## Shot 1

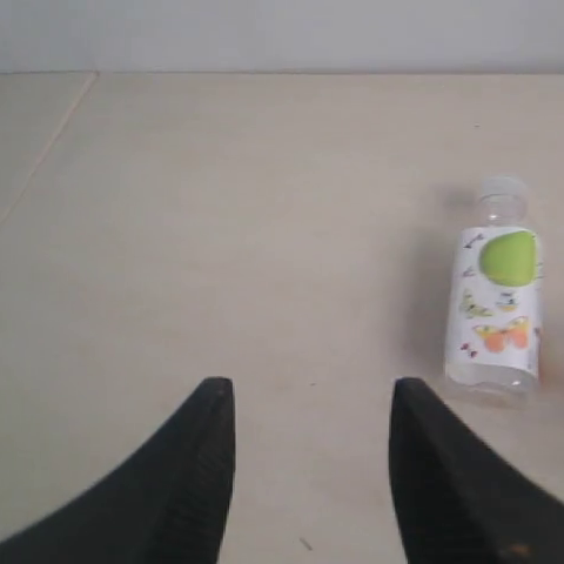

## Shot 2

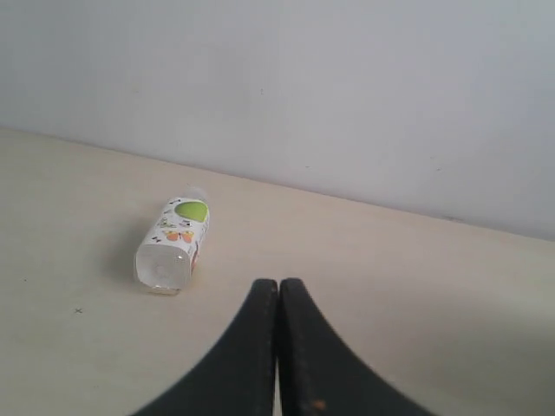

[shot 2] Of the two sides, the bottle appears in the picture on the left.
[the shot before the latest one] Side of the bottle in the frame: right.
